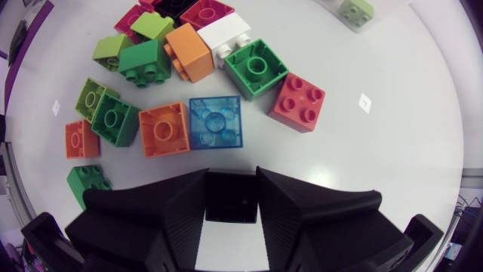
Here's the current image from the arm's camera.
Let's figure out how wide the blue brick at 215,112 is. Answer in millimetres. 31 mm
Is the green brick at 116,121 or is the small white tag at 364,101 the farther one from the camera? The small white tag
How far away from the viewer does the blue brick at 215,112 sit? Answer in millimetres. 104 mm
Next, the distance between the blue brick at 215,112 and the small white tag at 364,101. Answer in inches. 5.6 in
